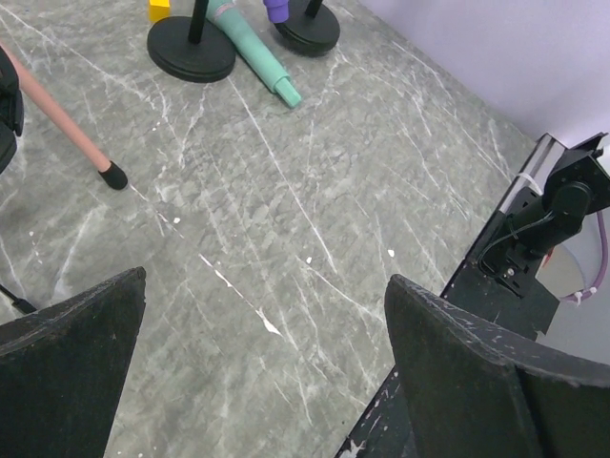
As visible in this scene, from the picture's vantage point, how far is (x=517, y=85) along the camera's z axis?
74.6 cm

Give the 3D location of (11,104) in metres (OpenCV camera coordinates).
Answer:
(-0.117, -0.050, 0.156)

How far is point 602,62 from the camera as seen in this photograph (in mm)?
661

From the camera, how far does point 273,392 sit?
35.5 cm

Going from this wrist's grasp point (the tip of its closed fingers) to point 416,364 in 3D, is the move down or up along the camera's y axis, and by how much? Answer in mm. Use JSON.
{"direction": "down", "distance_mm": 19}

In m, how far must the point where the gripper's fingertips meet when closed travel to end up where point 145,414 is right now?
0.232

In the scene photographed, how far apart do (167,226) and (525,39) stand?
0.661 meters

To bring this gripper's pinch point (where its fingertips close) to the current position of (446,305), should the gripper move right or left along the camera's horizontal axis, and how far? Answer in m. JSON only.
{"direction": "right", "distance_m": 0.053}

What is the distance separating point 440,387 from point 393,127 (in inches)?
21.90

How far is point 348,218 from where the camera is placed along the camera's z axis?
489 mm

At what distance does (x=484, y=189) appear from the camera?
614 mm

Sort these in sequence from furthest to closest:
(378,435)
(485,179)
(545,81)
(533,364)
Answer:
(545,81) → (485,179) → (378,435) → (533,364)

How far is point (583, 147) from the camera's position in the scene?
19.34 inches

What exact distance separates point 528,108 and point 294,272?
58.8 cm

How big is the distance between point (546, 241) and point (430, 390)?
1.651 feet

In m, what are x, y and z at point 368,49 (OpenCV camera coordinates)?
(0.106, -0.305, 0.705)

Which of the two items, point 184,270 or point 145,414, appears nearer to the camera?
point 145,414

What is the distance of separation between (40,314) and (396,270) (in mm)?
416

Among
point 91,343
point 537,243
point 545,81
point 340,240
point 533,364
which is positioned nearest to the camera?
point 533,364

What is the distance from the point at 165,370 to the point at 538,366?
31.7 cm

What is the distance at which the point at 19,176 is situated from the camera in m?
0.370

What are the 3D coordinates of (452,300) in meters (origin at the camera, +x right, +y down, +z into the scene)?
(0.168, 0.082, 0.481)

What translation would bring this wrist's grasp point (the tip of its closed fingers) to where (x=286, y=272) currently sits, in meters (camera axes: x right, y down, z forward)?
(-0.005, 0.026, 0.273)

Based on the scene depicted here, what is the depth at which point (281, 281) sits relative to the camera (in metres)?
0.414

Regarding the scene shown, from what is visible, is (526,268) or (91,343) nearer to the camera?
(91,343)

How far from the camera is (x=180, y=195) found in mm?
423

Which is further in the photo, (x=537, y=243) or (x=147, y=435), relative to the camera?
(x=537, y=243)
